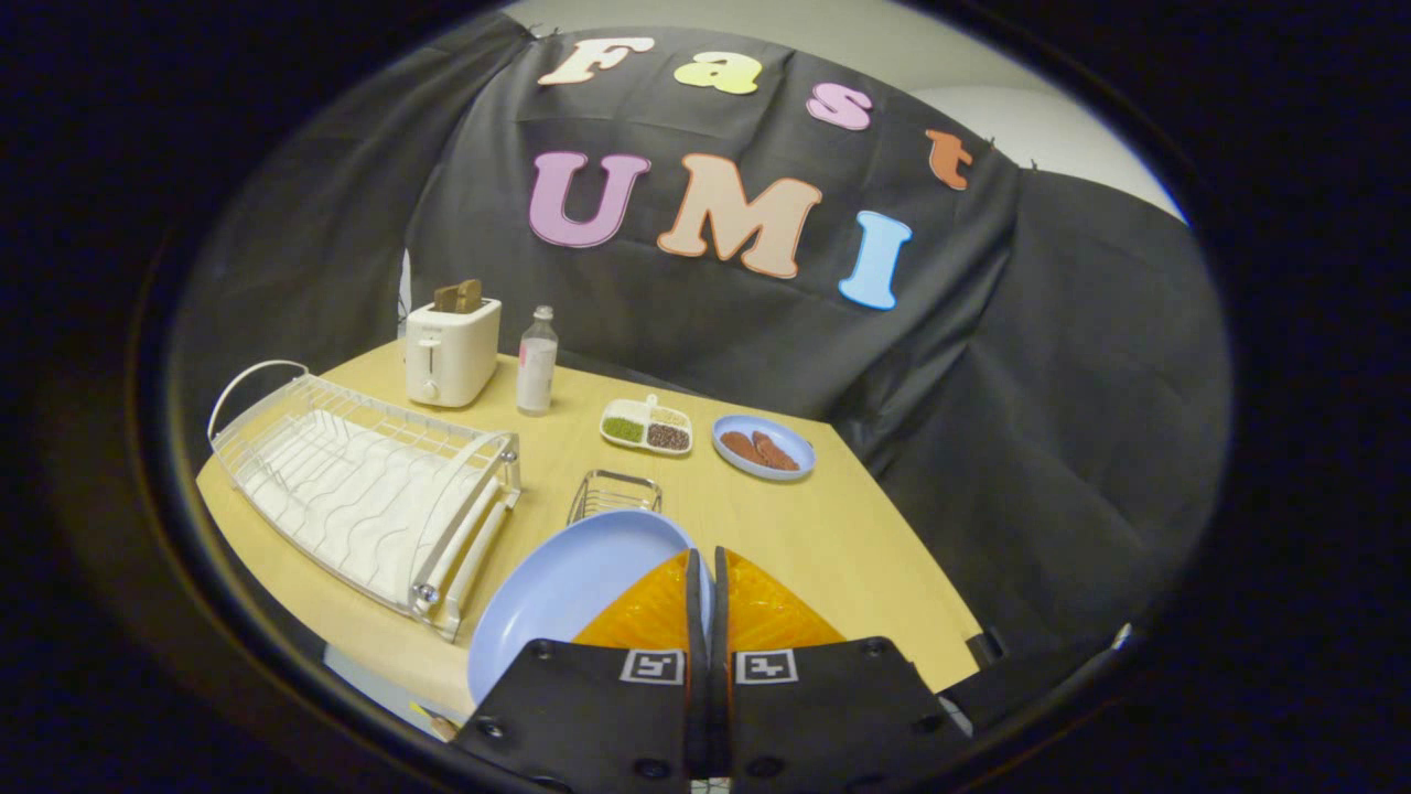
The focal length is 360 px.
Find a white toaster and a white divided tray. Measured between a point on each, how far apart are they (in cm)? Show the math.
White toaster: pixel (450, 351), depth ≈ 43.9 cm
White divided tray: pixel (646, 427), depth ≈ 62.1 cm
Difference across the image ≈ 31.6 cm
Depth difference = 62.1 - 43.9 = 18.2 cm
Straight-line distance = sqrt(difference across the image^2 + depth difference^2) = sqrt(31.6^2 + 18.2^2) = 36.5 cm
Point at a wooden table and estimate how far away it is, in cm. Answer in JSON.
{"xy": [838, 530], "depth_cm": 49.6}
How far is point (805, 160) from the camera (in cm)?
67.5
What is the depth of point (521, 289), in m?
0.775
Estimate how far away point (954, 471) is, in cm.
86.2
